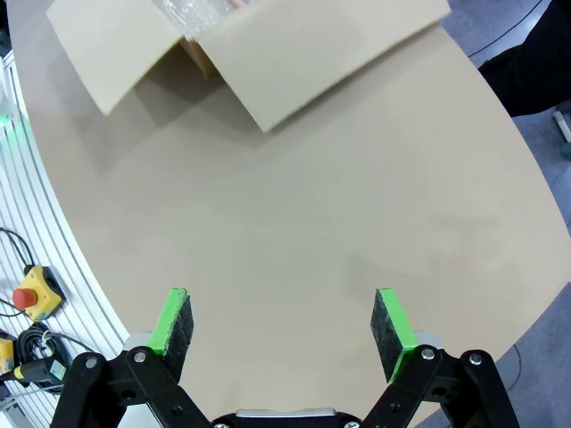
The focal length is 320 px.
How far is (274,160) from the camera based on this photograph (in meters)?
0.373

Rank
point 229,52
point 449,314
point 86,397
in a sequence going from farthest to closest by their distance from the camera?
point 449,314 > point 229,52 > point 86,397

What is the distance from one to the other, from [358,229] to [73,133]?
0.409 m

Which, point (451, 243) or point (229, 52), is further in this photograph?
point (451, 243)

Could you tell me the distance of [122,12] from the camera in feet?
0.870

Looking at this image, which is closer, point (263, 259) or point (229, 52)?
point (229, 52)

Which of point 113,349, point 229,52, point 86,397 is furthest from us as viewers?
point 113,349

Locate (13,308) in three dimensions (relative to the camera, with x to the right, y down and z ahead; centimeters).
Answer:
(-60.2, 19.7, 50.8)

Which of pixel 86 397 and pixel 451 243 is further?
pixel 451 243

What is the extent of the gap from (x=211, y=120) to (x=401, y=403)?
36.8 cm

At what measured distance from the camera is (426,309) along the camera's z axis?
363 millimetres

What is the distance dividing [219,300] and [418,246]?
0.248 m

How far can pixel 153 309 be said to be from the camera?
366mm

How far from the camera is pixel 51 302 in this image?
1.542ft

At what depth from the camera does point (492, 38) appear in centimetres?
122.8

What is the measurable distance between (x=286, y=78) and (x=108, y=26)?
0.211 metres

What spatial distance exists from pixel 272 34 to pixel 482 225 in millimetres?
342

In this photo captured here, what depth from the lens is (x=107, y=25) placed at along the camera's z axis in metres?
0.270

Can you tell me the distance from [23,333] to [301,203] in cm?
64.2

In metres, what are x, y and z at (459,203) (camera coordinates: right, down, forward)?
(0.219, -0.021, 0.369)

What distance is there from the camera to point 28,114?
14.92 inches

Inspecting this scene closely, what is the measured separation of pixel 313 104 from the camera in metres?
0.375

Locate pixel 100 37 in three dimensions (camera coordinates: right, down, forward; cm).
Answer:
(-20.5, -20.1, 27.3)
